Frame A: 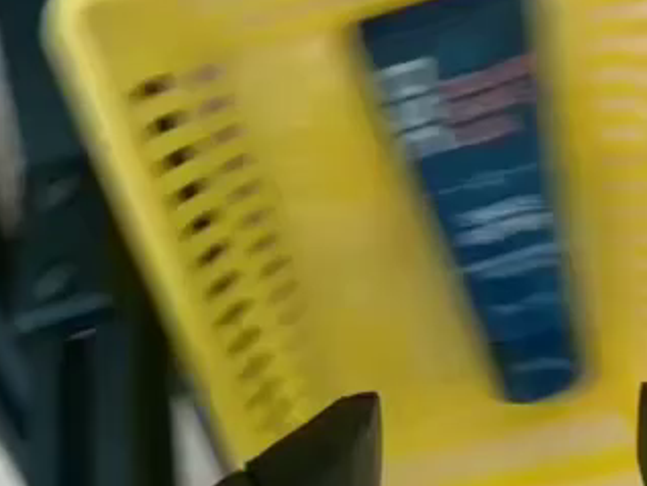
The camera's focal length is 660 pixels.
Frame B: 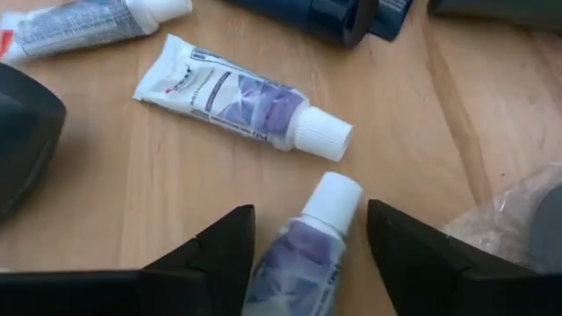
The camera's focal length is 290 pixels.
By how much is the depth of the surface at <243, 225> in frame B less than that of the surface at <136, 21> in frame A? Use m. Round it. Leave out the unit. 0.04
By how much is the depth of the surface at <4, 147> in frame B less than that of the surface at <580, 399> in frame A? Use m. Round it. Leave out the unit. 0.10
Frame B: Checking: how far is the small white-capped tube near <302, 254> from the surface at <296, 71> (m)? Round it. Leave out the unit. 0.08
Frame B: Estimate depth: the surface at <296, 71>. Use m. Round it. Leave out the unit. 0.13
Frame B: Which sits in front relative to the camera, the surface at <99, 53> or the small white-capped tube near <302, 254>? small white-capped tube near <302, 254>
